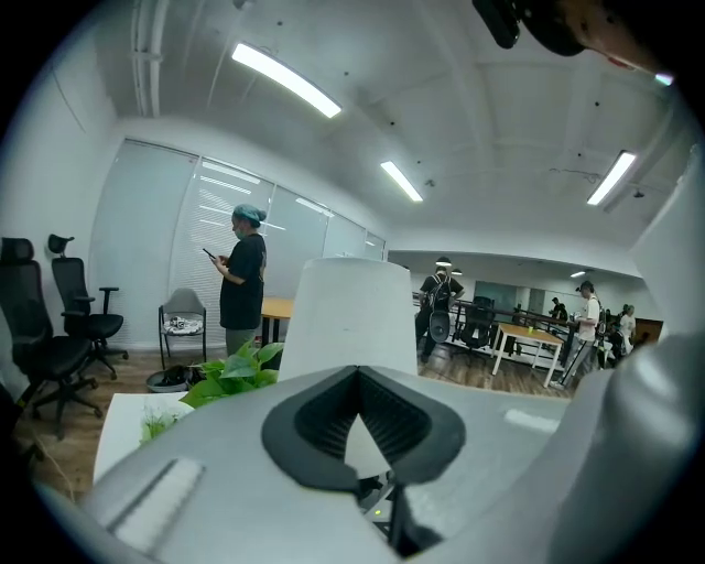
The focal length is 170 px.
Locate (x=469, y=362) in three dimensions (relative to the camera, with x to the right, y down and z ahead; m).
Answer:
(1.978, 1.369, 2.334)

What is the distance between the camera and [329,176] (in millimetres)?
2672

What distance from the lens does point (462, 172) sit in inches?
100.22

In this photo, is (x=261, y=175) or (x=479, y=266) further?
(x=479, y=266)

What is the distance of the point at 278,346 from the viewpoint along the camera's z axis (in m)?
0.34

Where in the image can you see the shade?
(346, 313)

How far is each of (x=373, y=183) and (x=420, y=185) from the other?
101.2 cm

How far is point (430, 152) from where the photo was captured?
92.52 inches

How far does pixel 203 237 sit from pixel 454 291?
10.933 ft

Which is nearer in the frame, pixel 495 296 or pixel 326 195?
pixel 326 195

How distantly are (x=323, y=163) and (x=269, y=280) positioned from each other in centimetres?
218.9

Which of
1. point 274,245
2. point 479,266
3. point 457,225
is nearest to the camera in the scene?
point 274,245

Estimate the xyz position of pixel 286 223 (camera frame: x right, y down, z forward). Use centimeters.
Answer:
(-98.7, -88.7, 227.5)

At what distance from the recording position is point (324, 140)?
229.1 centimetres

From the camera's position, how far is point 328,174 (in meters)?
2.65

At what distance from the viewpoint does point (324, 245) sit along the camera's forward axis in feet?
9.21

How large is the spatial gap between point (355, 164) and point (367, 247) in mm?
1747

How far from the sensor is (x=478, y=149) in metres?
1.92
